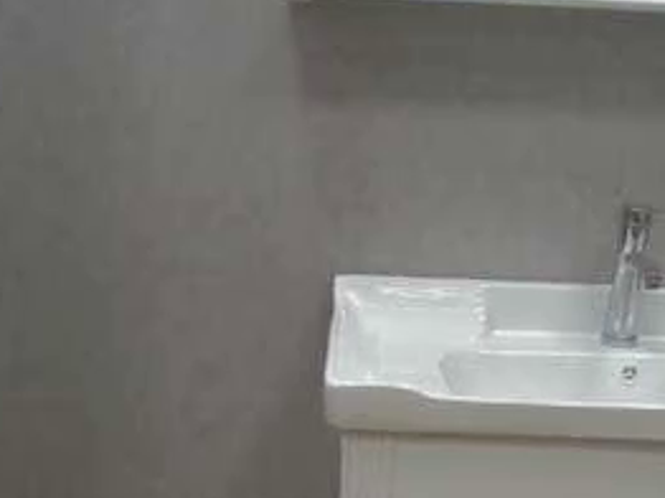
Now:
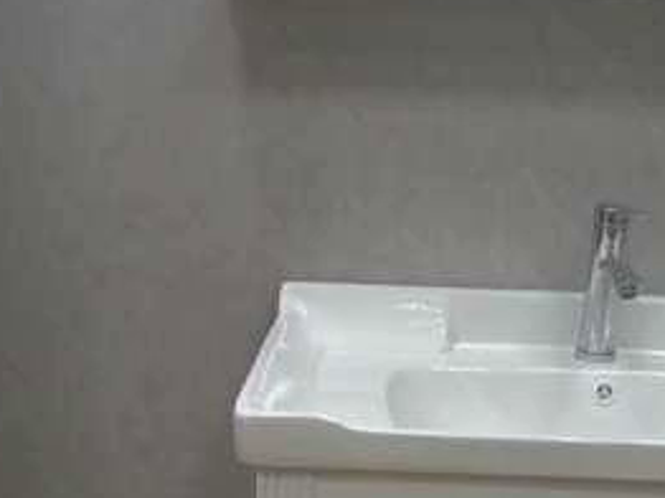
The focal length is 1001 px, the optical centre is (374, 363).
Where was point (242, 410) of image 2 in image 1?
[330, 379]
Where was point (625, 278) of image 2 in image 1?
[651, 269]
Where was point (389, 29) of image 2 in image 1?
[436, 46]
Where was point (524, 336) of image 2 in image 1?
[554, 324]
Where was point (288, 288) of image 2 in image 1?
[341, 280]
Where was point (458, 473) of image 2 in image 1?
[518, 435]
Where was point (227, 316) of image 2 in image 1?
[284, 305]
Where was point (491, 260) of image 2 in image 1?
[524, 255]
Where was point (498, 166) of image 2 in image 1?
[532, 170]
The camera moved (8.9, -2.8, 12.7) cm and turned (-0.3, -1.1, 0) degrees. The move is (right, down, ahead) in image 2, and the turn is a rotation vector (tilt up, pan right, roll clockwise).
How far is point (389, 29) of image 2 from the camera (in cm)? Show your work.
Match in image 1: (436, 46)
Lens distortion: small
Corrected for the turn = (436, 46) rotated by (0.3, 1.1, 0) degrees = (455, 40)
Parallax in x = 455 − 389 = 66 px
Pixels from centre = 455 − 374 = 81 px
Depth = (focal length × move right − pixels from centre × move ahead) / parallax = (1001 × 8.9 − 81 × 12.7) / 66 = (8908.9 − 1028.7) / 66 = 7880.2 / 66 = 119.4 cm
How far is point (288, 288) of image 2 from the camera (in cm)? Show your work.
Match in image 1: (341, 280)
Lens distortion: small
Corrected for the turn = (341, 280) rotated by (0.3, 1.1, 0) degrees = (360, 275)
Parallax in x = 360 − 288 = 72 px
Pixels from centre = 360 − 374 = -14 px
Depth = (focal length × move right − pixels from centre × move ahead) / parallax = (1001 × 8.9 − (-14) × 12.7) / 72 = (8908.9 − (-177.8)) / 72 = 9086.7 / 72 = 126.2 cm
